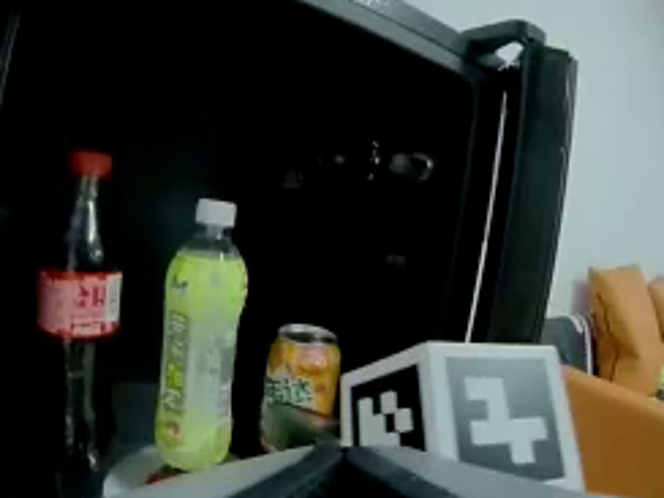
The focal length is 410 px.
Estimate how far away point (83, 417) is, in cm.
27.2
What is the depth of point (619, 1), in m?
1.31
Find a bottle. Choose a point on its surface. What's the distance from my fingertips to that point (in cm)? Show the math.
Where the fingertips would meet: pixel (370, 435), depth ≈ 11.0 cm
Bottle: pixel (210, 278), depth ≈ 29.9 cm
Forward = object depth - fingertip depth = 29.9 - 11.0 = 18.9 cm
Right of the fingertips ≈ -10.6 cm
Down from the fingertips ≈ -2.9 cm
Total distance = sqrt(forward^2 + right^2 + down^2) = sqrt(18.9^2 + (-10.6)^2 + (-2.9)^2) = 21.9 cm
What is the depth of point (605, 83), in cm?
128.5
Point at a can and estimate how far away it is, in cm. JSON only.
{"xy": [300, 387], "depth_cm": 33.7}
